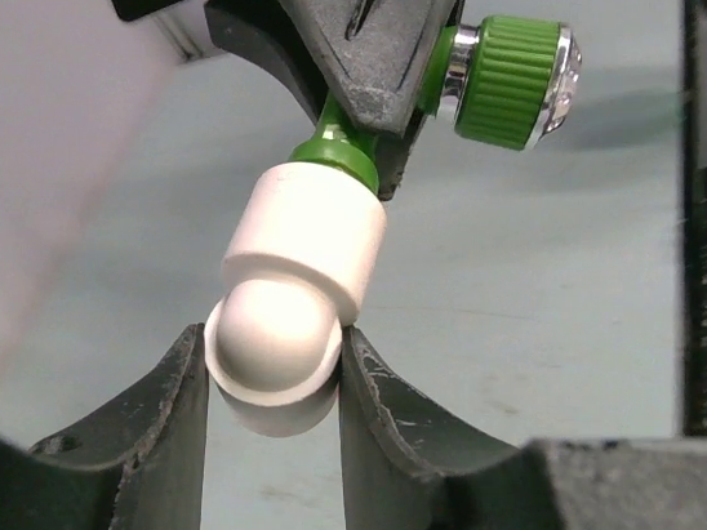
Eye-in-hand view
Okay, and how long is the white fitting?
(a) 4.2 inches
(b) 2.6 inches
(b) 2.6 inches

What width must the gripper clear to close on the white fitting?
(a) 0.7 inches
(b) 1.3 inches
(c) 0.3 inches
(b) 1.3 inches

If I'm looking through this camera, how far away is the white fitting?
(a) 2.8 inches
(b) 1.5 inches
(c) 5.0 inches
(c) 5.0 inches

